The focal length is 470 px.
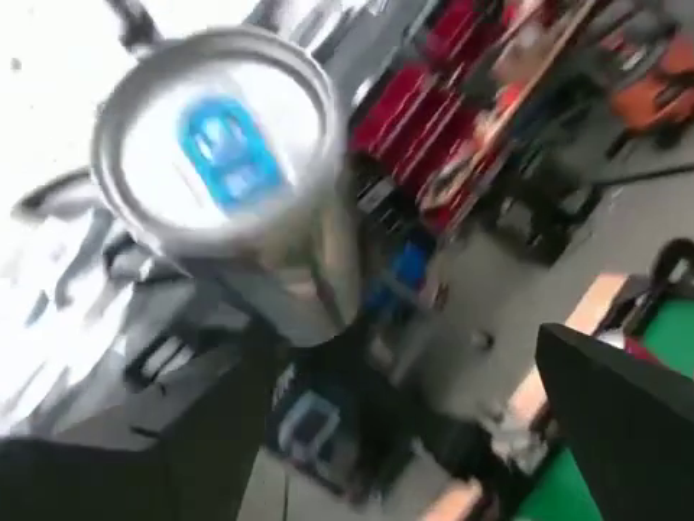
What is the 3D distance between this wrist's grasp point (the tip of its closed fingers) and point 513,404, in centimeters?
81.7

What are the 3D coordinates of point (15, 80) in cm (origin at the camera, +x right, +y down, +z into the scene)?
(-184.1, -99.9, 261.2)

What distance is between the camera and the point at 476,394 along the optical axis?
2.650m

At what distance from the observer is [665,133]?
101.15 inches

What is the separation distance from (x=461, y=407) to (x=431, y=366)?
0.718 meters

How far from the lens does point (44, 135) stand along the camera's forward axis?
9.905 feet

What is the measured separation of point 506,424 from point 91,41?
10.696 feet

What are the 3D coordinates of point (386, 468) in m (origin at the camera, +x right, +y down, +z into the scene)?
(0.242, 1.261, 2.813)

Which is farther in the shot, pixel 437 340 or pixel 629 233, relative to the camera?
pixel 437 340

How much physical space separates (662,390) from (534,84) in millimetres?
3300

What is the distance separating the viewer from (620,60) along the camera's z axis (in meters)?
2.530

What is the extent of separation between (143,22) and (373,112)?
2.794 metres

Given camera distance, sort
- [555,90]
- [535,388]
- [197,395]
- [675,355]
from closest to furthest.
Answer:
1. [197,395]
2. [675,355]
3. [535,388]
4. [555,90]

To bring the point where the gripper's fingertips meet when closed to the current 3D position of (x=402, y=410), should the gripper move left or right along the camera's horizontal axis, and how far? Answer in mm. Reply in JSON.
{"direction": "right", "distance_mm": 65}

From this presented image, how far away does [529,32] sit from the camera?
9.788 ft

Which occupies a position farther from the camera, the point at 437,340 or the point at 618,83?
the point at 437,340

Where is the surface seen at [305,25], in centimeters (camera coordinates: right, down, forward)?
(-40.9, -233.9, 464.8)

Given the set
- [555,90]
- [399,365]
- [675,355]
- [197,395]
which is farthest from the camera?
[555,90]

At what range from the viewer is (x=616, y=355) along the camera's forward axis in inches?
3.31

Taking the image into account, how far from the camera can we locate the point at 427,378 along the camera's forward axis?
10.959 ft

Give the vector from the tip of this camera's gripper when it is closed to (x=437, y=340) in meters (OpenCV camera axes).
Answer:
(0.635, 0.557, 3.219)

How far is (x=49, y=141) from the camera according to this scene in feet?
10.086

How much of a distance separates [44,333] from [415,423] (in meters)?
3.320

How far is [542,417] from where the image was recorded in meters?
0.725

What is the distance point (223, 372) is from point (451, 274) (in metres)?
4.353

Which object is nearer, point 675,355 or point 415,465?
point 675,355

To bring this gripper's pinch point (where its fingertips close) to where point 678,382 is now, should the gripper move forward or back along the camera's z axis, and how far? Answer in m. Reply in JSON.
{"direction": "back", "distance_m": 0.037}
